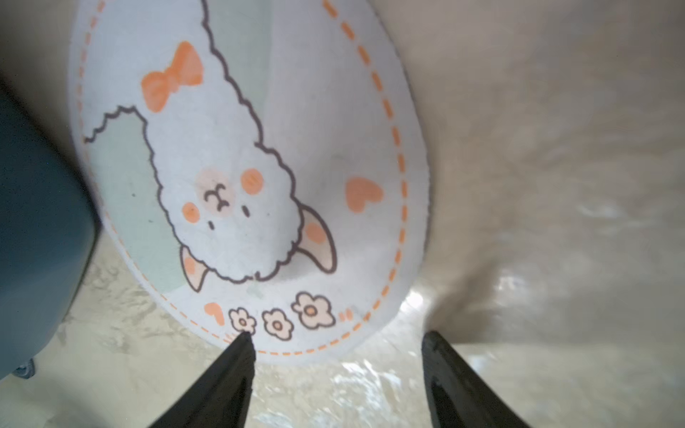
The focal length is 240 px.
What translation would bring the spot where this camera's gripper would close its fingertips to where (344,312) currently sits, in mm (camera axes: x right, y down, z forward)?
(2, -8, 14)

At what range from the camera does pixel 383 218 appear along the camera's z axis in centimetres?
8.9

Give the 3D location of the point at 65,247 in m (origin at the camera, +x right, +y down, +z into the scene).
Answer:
(-0.140, 0.017, 0.123)

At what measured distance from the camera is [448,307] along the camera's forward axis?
0.096 metres

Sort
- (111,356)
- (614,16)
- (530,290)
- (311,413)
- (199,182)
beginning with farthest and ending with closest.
(111,356)
(311,413)
(199,182)
(530,290)
(614,16)

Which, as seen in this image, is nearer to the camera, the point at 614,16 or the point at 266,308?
the point at 614,16

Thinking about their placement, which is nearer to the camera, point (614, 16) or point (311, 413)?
point (614, 16)

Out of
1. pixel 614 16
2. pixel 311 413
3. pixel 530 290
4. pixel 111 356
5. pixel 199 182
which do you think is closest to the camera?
pixel 614 16

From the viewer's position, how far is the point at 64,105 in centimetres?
12.2

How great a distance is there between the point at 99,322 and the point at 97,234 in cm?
9.3

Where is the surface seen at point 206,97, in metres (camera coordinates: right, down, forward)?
(-0.051, -0.041, 0.093)

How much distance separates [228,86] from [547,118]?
103mm

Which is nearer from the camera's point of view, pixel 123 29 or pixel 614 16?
pixel 614 16

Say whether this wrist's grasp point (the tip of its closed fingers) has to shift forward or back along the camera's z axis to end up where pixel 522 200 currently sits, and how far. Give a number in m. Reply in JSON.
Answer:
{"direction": "back", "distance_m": 0.019}

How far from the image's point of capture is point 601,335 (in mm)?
81

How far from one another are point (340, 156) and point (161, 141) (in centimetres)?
8.3

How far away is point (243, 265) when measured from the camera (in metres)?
0.119

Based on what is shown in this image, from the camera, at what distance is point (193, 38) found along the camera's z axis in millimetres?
87

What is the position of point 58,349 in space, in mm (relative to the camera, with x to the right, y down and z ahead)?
(-289, 132, 248)

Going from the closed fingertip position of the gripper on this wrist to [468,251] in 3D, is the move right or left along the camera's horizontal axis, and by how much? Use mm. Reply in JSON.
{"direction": "right", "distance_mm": 46}

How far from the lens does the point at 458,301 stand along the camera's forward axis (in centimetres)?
9.4

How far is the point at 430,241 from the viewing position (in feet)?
0.294

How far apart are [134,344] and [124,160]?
15.0 centimetres

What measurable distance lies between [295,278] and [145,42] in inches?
4.23

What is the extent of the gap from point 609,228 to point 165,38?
0.161m

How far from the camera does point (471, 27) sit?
6.6 cm

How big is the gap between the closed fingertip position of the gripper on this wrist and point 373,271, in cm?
3.2
